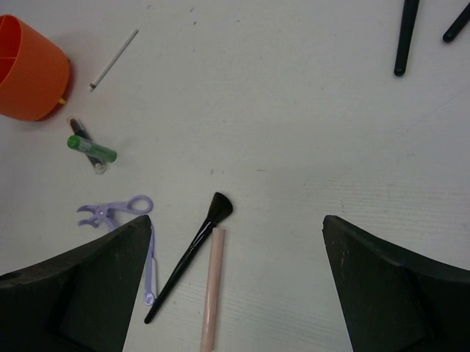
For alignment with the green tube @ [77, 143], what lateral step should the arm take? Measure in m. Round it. Left 0.20 meters
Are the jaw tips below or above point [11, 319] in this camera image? Above
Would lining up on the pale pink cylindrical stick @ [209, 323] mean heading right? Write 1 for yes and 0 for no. 0
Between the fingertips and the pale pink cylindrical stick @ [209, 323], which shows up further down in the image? The pale pink cylindrical stick @ [209, 323]
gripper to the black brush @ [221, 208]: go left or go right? Left
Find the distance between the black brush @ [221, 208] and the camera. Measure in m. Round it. 0.32 meters
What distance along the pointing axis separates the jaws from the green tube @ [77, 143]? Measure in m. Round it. 0.19 meters
